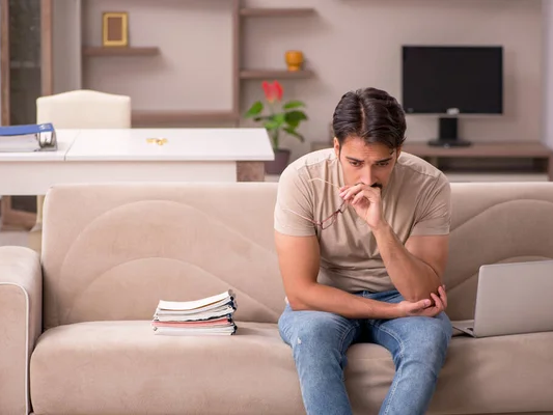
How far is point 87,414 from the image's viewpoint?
4.04 m

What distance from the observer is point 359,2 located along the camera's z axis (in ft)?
33.7

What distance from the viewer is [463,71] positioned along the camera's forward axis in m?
10.3

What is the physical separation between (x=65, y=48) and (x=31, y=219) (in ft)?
3.55

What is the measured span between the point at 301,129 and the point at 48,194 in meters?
5.86

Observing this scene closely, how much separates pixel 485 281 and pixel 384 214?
373 mm

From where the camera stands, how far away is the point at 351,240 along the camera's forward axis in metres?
4.14

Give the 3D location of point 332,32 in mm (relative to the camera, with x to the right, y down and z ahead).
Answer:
(367, -1144, 10317)

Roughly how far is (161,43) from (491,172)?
7.53ft

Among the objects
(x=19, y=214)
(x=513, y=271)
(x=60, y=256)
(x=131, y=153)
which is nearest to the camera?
(x=513, y=271)

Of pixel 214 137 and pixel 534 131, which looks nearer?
pixel 214 137

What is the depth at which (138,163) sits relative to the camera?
6205 mm

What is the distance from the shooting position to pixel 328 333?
3854 mm

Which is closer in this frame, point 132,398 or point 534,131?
point 132,398

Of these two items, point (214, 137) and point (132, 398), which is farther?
point (214, 137)

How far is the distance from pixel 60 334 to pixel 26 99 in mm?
5401

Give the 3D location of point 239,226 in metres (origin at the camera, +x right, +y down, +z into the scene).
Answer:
(-0.11, 0.06, 4.64)

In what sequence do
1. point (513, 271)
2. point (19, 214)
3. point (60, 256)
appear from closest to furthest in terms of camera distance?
point (513, 271)
point (60, 256)
point (19, 214)

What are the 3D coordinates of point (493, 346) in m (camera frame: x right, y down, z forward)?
(0.56, 0.36, 4.04)

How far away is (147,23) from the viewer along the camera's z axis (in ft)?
33.5

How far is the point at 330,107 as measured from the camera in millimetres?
10468

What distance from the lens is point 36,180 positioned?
6114mm

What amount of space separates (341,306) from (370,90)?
55cm
